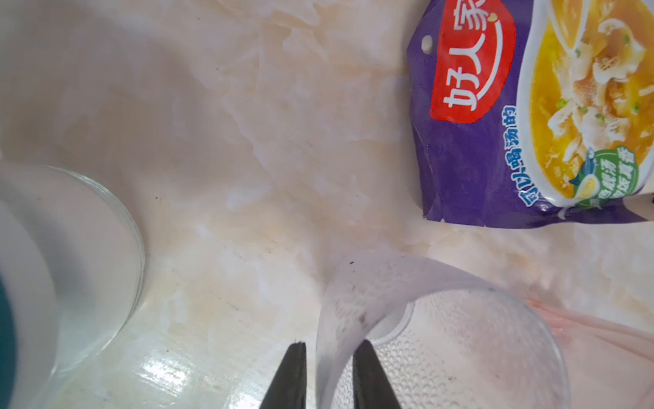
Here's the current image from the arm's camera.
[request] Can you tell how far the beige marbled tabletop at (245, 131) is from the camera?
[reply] 14.2 cm
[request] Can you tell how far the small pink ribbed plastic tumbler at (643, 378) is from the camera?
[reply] 10.0 cm
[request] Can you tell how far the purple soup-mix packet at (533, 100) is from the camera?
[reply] 15.7 cm
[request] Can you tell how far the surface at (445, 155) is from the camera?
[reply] 15.7 cm
